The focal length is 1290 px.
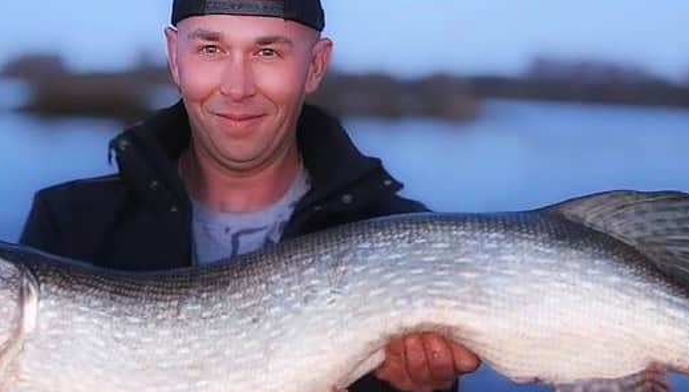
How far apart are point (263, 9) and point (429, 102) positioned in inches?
857

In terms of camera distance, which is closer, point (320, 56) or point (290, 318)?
point (290, 318)

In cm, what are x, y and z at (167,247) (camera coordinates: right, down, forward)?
(-37, 11, 266)

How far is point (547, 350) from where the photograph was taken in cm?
224

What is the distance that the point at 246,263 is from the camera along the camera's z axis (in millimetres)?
2272

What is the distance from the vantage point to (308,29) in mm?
2781

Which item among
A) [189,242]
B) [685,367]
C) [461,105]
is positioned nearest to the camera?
[685,367]

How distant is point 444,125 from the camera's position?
80.7 feet

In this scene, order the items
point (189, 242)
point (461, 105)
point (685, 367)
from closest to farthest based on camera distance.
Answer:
point (685, 367), point (189, 242), point (461, 105)

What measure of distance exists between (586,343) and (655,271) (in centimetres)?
17

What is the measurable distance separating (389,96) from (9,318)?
21.5m

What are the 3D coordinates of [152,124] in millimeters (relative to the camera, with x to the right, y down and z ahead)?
(-422, -157, 2815)

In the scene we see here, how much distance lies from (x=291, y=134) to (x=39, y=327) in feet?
2.69

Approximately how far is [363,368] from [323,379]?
3.5 inches

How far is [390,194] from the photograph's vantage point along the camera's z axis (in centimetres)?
282

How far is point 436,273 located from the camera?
7.30 ft

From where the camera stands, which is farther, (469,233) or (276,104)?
(276,104)

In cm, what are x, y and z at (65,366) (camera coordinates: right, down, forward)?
(-48, 29, 220)

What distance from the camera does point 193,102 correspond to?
272 cm

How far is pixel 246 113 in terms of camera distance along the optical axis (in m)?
2.69

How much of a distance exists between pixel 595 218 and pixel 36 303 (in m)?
0.99

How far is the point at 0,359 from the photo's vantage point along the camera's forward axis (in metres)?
2.20

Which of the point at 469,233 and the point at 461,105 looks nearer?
the point at 469,233
